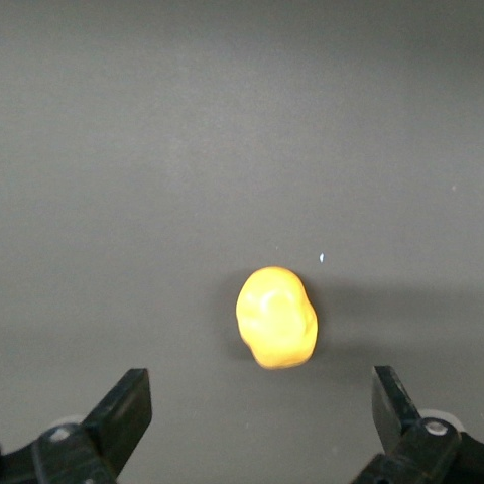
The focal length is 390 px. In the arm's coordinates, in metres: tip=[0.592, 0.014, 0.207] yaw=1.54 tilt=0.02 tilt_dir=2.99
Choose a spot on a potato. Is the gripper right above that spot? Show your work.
Potato: at (276, 331)
Going straight down, the gripper lands at: (275, 308)
Offset right in the image: about 0.002 m
Offset up in the image: about -0.019 m
Image right, in the arm's axes = (cos(yaw), sin(yaw)) = (cos(1.54), sin(1.54)) = (0.031, 1.000)
Image up, in the arm's axes = (-sin(yaw), cos(yaw)) = (-1.000, 0.031)
Move = offset right * image right + offset up * image up = 0.002 * (0.031, 1.000) + (-0.019) * (-1.000, 0.031) = (0.019, 0.001) m
Goal = tip + move = (0.592, 0.014) + (0.019, 0.001) = (0.611, 0.015) m
Distance to move = sqrt(0.019^2 + 0.001^2) = 0.019 m
Lined up (within 0.02 m)? 0.019 < 0.02, so yes
